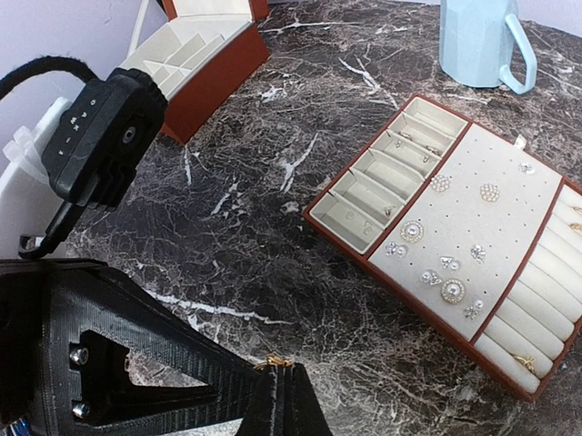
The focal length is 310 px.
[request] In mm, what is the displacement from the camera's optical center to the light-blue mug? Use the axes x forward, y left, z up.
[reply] [202, -177, 166]
